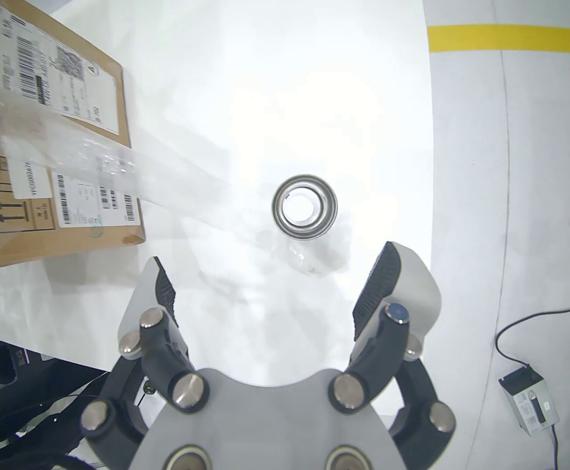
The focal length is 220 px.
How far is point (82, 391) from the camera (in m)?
0.88
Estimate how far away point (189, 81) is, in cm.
24.8
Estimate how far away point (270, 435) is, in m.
0.05
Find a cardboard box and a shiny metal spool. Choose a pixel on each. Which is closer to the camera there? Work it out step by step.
Cardboard box: at (50, 214), depth ≈ 18.0 cm
Shiny metal spool: at (323, 216), depth ≈ 14.0 cm
Depths: 14.0 < 18.0
Closer to the camera: shiny metal spool
